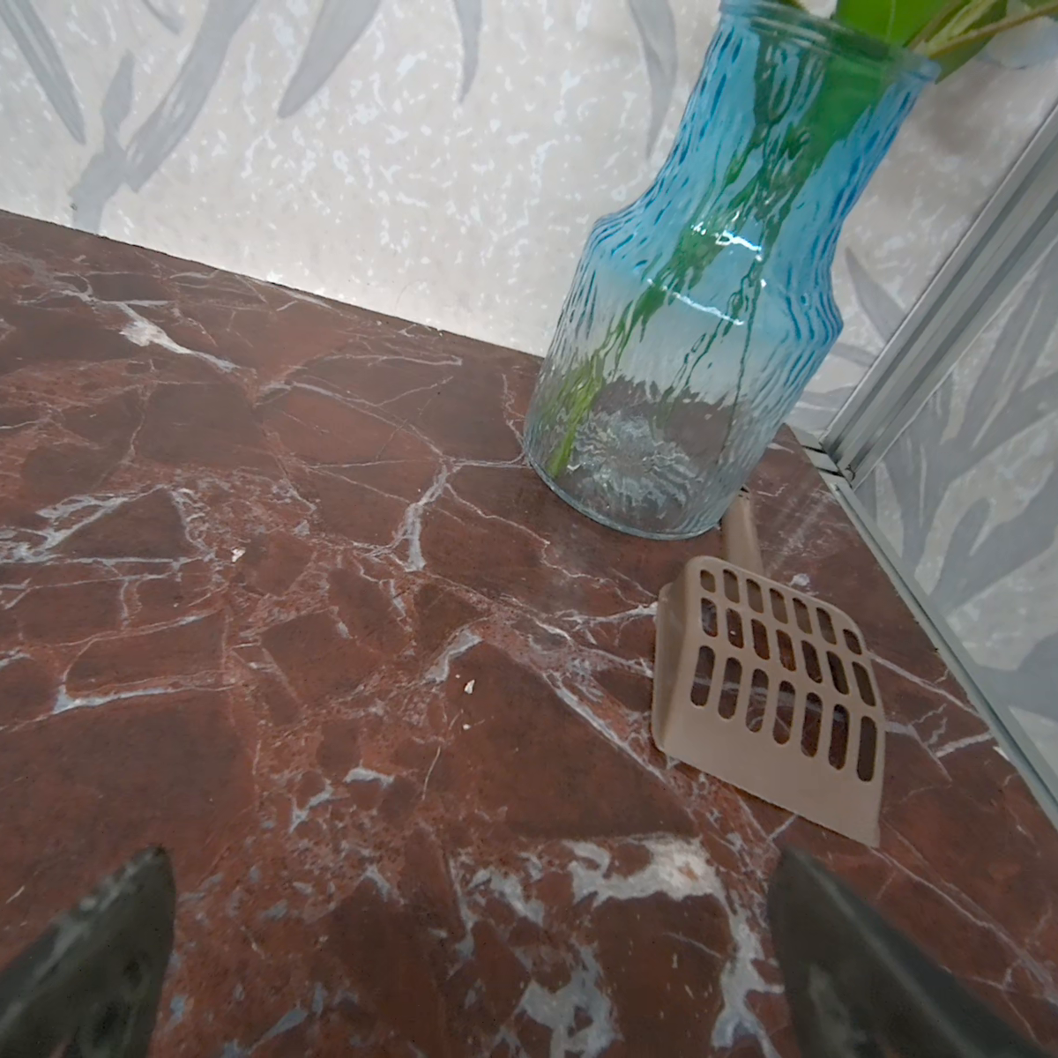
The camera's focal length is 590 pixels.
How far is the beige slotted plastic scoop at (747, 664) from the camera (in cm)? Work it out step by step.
Actual span ≈ 9.2 cm
Opposite edges: (654, 660), (873, 671)
Apparent span = sqrt((873 - 654)^2 + (671 - 660)^2) = 219 px
Distance = focal length * actual span / apparent span = 590 * 9.2 / 219 = 24.8 cm
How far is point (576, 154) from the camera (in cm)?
39.7
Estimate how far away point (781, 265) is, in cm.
23.9
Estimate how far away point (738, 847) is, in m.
0.201
